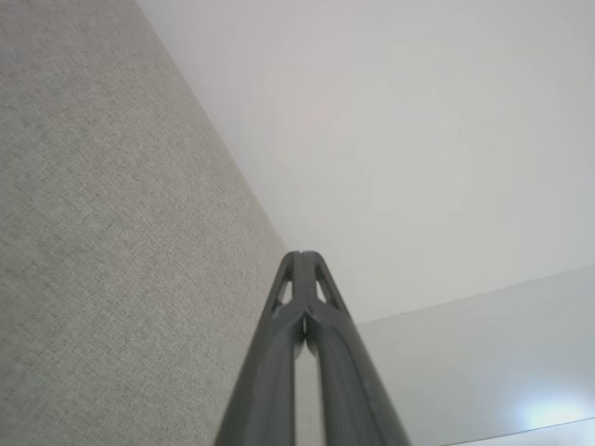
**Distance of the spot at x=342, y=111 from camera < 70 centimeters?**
yes

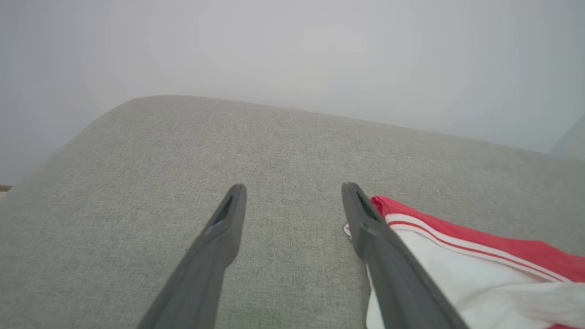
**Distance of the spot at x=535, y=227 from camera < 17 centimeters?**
no

